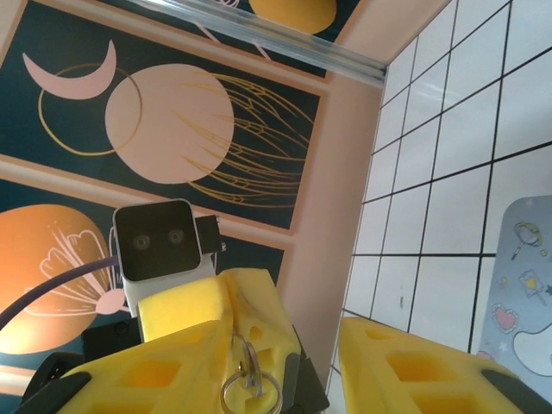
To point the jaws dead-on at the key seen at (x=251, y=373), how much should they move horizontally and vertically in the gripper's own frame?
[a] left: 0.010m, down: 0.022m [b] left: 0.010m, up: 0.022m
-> [a] left: 0.010m, down: 0.022m
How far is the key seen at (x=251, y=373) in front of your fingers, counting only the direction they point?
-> 0.005m
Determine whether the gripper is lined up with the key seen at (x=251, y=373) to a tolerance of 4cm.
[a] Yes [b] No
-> [a] Yes
